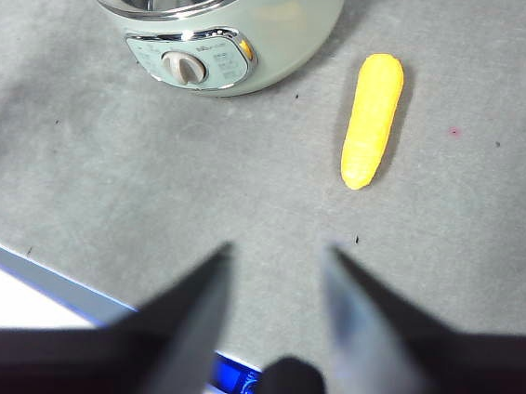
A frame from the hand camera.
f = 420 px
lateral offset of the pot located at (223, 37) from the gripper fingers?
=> 50 mm to the left
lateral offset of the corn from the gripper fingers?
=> 78 mm to the right
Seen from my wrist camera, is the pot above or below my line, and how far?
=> 49 mm up
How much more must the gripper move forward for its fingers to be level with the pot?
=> 251 mm
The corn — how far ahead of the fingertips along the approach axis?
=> 241 mm
